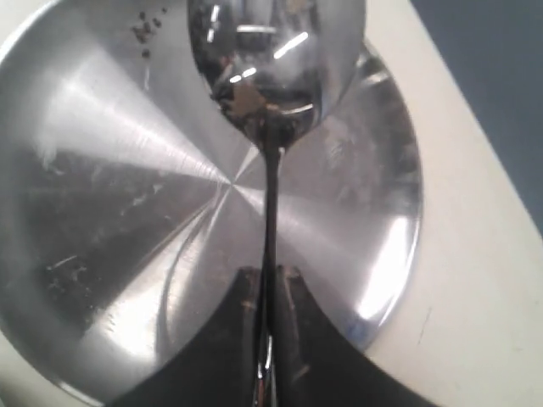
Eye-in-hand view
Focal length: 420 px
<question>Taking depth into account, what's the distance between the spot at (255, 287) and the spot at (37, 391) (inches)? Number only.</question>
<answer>6.4</answer>
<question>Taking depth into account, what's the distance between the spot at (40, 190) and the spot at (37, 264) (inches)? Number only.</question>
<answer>1.4</answer>
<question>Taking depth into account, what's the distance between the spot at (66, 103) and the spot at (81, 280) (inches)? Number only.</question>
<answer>3.5</answer>
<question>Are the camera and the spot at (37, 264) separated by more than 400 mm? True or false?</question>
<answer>false</answer>
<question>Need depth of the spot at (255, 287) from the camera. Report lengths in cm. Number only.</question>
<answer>10.1</answer>
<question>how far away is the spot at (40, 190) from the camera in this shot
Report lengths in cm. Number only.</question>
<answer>20.9</answer>
